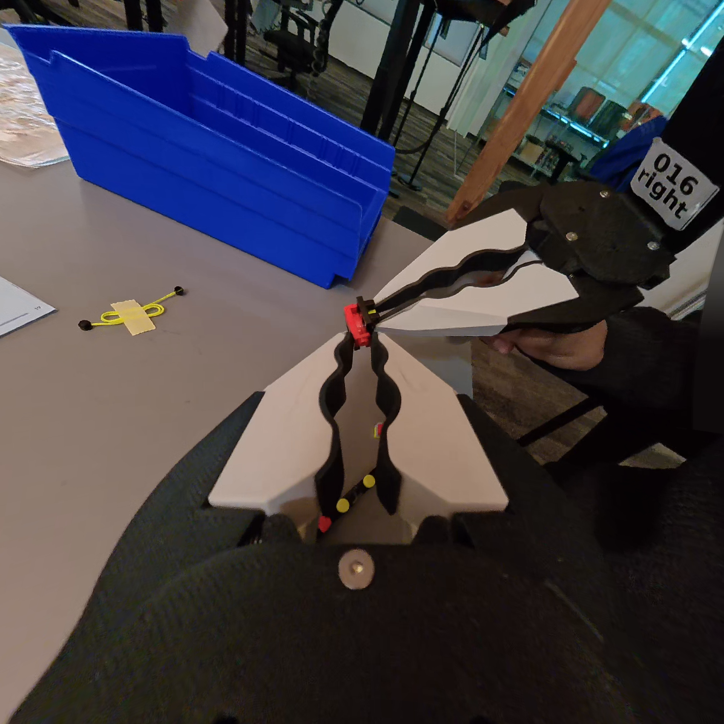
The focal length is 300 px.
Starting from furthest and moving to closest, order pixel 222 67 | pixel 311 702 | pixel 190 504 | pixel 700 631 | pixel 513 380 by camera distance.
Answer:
pixel 513 380
pixel 222 67
pixel 700 631
pixel 190 504
pixel 311 702

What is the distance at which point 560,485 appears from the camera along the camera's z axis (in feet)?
0.90

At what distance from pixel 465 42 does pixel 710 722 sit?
6899 millimetres

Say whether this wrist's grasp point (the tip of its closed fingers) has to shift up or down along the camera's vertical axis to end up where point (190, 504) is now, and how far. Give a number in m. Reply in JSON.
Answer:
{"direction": "down", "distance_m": 0.044}

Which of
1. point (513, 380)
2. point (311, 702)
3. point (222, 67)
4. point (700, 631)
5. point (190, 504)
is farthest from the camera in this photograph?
point (513, 380)

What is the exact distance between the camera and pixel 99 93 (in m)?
0.23

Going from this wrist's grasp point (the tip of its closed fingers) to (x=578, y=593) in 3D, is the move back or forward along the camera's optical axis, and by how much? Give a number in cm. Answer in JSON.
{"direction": "back", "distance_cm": 10.2}

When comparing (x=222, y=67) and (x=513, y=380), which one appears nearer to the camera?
(x=222, y=67)

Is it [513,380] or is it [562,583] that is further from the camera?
[513,380]

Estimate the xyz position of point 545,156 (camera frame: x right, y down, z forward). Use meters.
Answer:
(2.928, -3.283, 4.858)

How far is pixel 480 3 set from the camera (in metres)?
1.07

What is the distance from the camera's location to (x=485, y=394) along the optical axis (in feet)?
4.67

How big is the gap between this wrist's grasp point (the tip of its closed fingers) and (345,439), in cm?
10.6

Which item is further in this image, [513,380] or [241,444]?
[513,380]

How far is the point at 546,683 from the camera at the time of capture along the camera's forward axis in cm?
3.9

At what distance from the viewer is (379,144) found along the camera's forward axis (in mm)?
389

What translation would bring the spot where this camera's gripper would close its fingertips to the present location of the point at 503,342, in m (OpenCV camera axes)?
(0.102, 0.000, 0.066)

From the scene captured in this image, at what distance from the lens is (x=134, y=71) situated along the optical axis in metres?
0.31

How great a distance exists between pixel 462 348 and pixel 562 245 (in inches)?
7.76

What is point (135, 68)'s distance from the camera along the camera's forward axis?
12.25 inches

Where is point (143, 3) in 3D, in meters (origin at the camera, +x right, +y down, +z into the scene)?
(-2.123, -3.472, 2.945)

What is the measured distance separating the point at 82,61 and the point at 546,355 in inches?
18.38

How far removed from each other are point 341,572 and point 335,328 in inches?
10.17

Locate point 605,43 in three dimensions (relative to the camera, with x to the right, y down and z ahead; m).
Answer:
(3.273, -4.282, 4.084)

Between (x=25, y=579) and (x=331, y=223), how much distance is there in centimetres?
28.2

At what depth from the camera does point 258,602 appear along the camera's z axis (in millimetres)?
46
